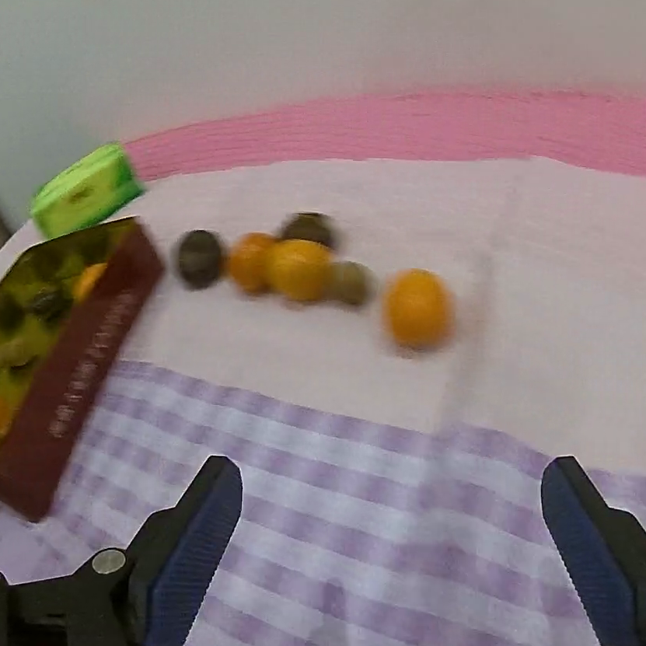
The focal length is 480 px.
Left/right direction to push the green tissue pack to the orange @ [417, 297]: right.
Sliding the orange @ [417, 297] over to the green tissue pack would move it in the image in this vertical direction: up.
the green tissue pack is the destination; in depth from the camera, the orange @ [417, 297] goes farther
